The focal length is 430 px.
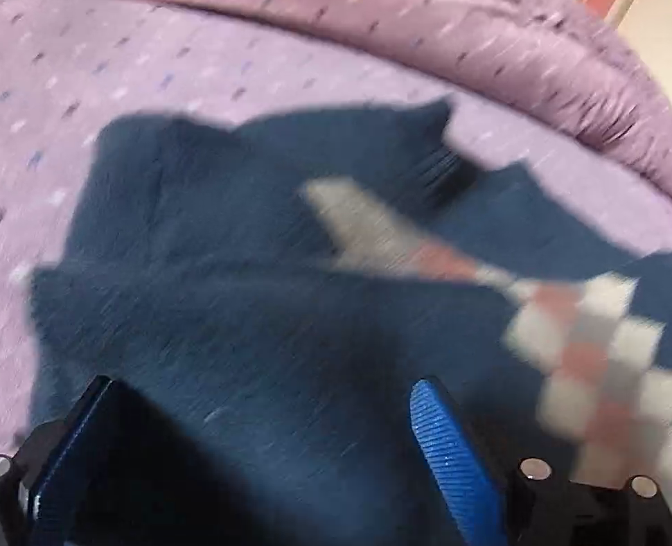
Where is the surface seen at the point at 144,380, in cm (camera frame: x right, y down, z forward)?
(-5.2, 3.0, 10.9)

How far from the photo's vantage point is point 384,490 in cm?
11.4

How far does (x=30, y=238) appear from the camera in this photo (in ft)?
0.534

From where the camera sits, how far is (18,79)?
0.213 metres

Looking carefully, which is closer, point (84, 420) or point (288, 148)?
point (84, 420)

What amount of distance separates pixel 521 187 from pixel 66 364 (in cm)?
31.9

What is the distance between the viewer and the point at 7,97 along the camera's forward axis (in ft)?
0.660

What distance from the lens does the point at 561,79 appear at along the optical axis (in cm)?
45.1

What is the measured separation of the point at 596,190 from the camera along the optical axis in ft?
1.465

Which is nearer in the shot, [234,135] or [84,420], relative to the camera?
[84,420]

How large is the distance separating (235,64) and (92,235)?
0.224 metres

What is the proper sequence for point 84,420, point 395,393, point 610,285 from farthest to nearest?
point 610,285, point 395,393, point 84,420

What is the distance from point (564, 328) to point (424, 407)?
156mm

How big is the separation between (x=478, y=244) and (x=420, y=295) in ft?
0.315

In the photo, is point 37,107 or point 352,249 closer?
point 352,249

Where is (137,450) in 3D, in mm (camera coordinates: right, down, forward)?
(-51, 48, 98)

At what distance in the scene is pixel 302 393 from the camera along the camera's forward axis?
0.121m

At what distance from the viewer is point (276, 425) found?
4.47 inches

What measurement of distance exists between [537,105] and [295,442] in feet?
1.700

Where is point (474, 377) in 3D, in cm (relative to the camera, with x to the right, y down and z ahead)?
(5.8, 4.3, 16.9)

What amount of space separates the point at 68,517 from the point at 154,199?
0.388ft

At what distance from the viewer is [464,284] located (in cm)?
20.2

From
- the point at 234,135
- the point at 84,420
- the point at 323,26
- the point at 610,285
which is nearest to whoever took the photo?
the point at 84,420
